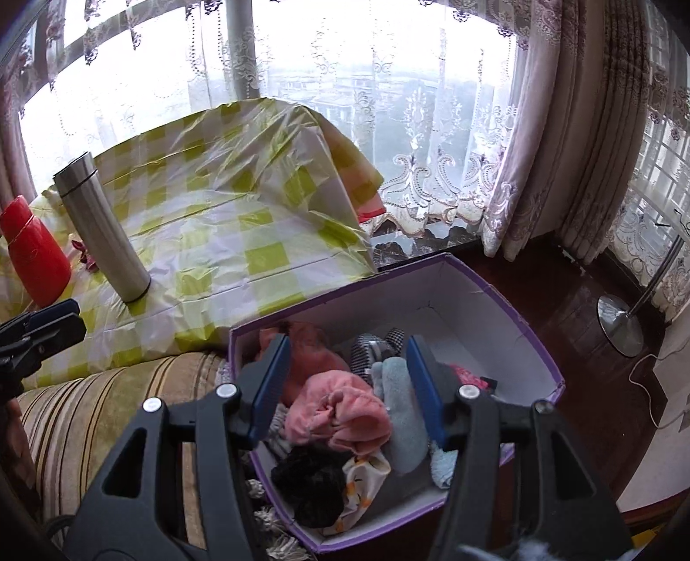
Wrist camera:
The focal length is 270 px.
Estimate the extra distance from the camera to the spot at (519,273) compared with the spot at (427,194). Answer: It's 23.7 cm farther away.
In this image, which is closer: the spot at (359,142) or the spot at (560,275)? Answer: The spot at (359,142), by the look of it.
quick q: the spot at (395,464) under 40 cm from the cam? Return a boolean. Answer: true
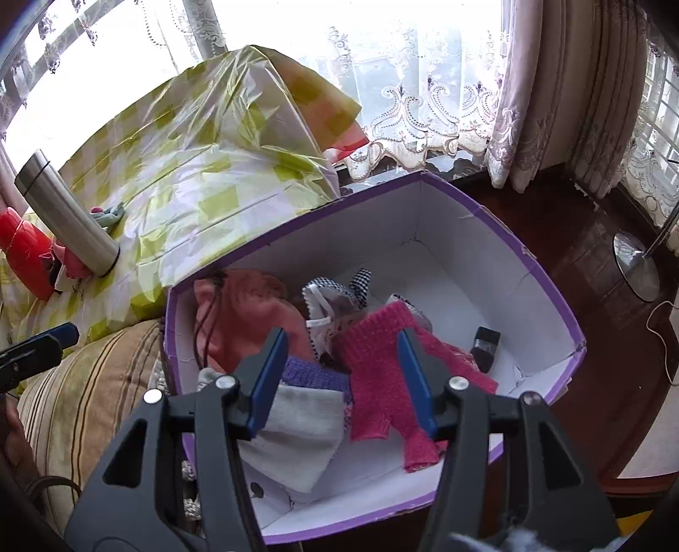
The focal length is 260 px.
Estimate the extra distance from the camera to the spot at (551,186) compared with the spot at (336,46). Answer: It's 56.4 cm farther away.
In this image, which is closer: the spot at (164,265) or the spot at (244,435)? Answer: The spot at (244,435), by the look of it.
quick q: the spot at (473,149) under 60 cm from the cam? Return a boolean. Answer: false
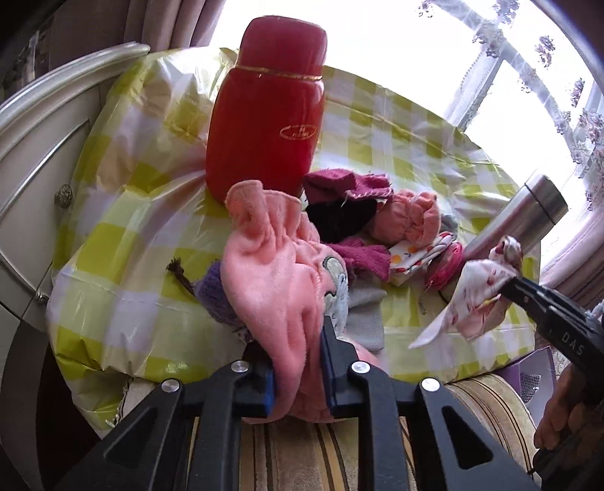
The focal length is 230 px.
In this image, which is closer: the spot at (306,91) or the spot at (174,100)? Answer: The spot at (306,91), by the look of it.
quick q: the spot at (275,214) under 20 cm from the cam? Return a boolean. Answer: true
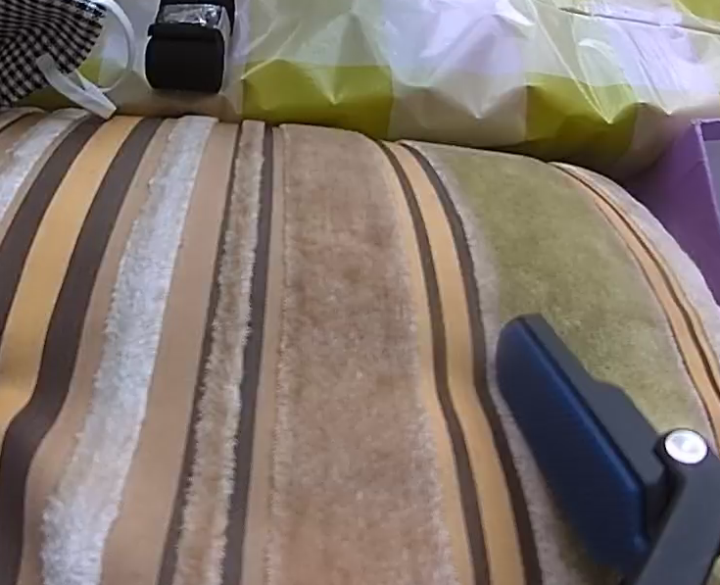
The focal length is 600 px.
In this image, which is closer: the spot at (672,327) or the spot at (171,390)? Answer: The spot at (171,390), by the look of it.
quick q: the spot at (260,541) under 5 cm from the cam? Return a boolean. Answer: false
